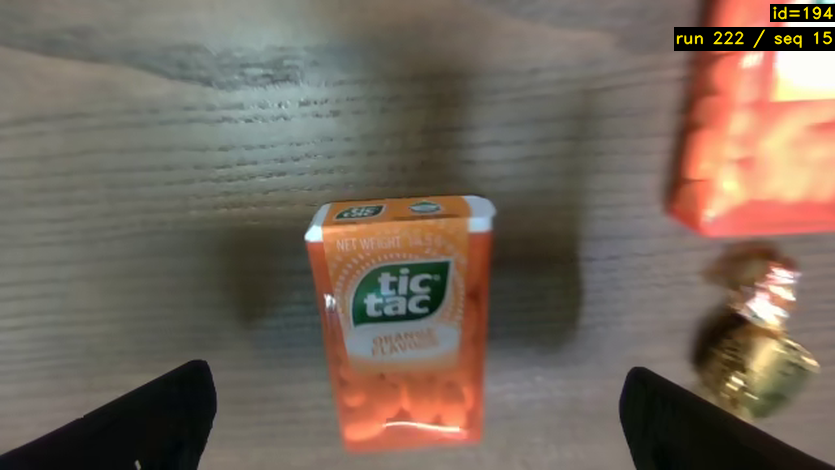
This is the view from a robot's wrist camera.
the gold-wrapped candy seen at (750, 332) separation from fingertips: 8.7 cm
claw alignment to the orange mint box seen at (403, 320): left by 0.2 cm and up by 1.8 cm
